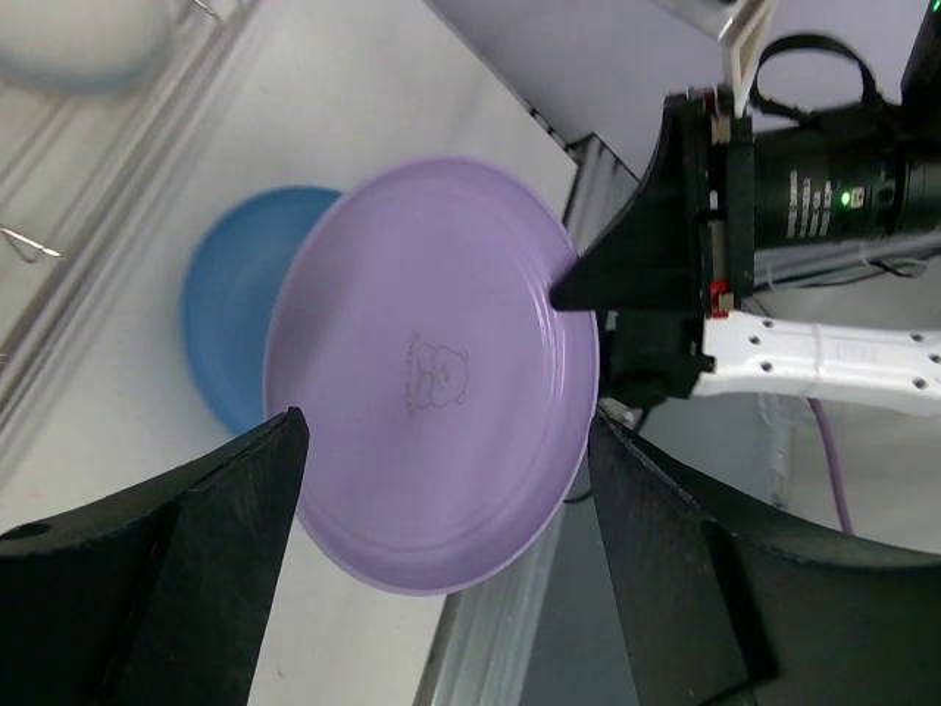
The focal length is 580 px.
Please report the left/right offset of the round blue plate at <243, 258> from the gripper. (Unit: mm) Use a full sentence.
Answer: The TCP must translate sideways to align with the round blue plate at <243, 258>, by 146 millimetres left.
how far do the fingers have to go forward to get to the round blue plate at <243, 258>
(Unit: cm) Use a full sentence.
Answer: The forward distance from the fingertips along the gripper's pointing direction to the round blue plate at <243, 258> is 21.0 centimetres.
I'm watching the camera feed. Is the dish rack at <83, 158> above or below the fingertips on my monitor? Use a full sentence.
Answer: In the photo, the dish rack at <83, 158> is above the fingertips.
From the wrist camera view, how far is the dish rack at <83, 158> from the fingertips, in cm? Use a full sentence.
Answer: Right now, the dish rack at <83, 158> is 30.9 centimetres from the gripper tips.
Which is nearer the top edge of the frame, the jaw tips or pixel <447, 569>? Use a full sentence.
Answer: The jaw tips are nearer the top of the frame than pixel <447, 569>.
